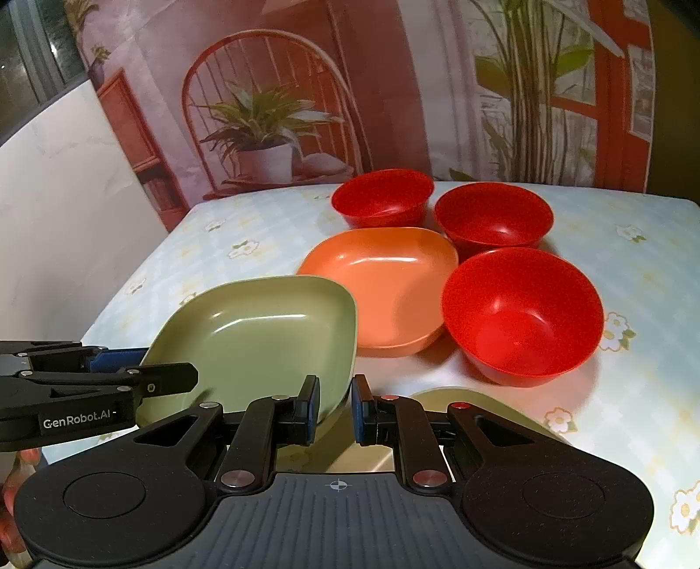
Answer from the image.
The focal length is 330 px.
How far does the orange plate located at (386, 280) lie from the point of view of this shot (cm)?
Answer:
31cm
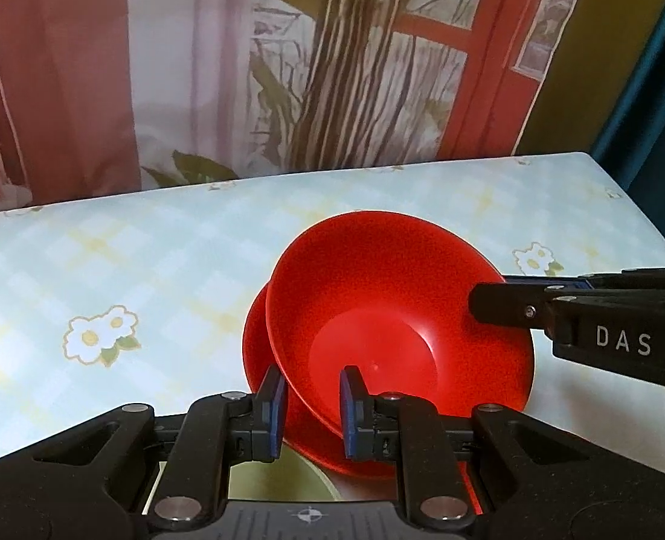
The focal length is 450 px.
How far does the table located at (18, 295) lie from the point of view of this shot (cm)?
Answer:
23cm
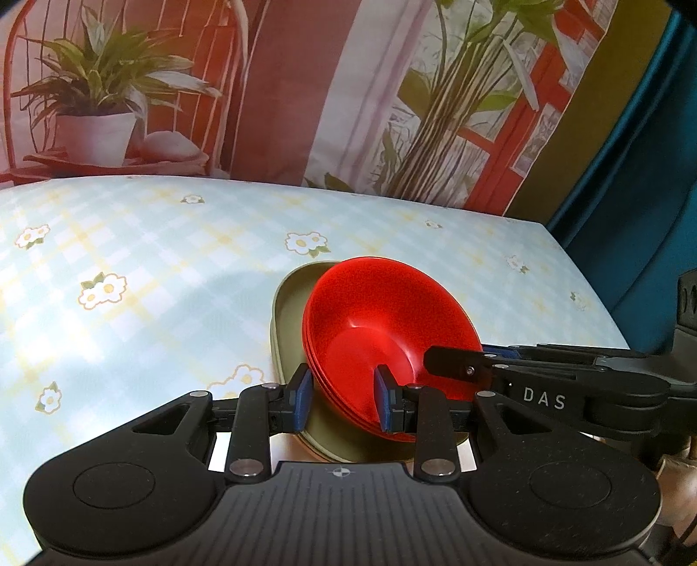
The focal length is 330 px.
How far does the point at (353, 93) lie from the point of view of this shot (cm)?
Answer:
38cm
